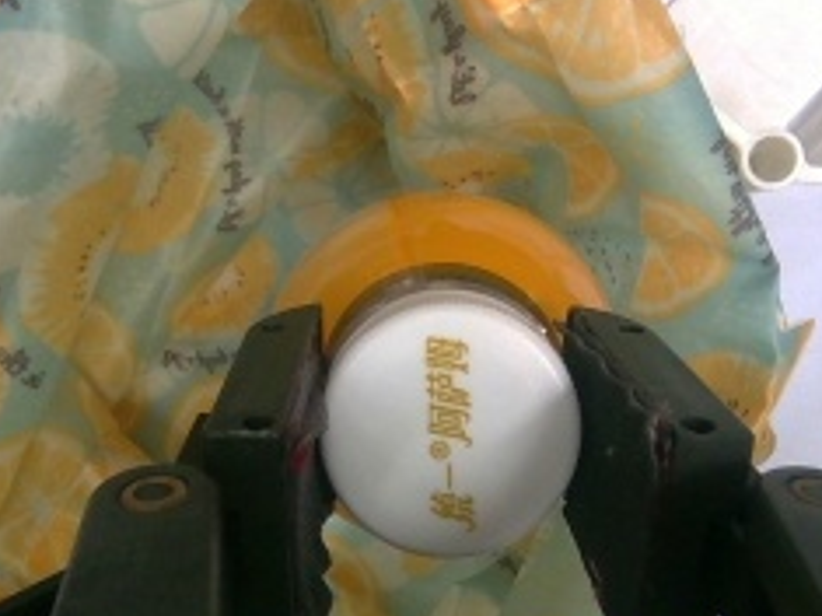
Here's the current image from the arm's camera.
The real width of the white cap at x=452, y=407 is roughly 30 millimeters.
The picture puts the white cap at x=452, y=407 at a depth of 91 millimeters.
The depth of the fruit-print cloth at x=124, y=110 is 151 millimeters.
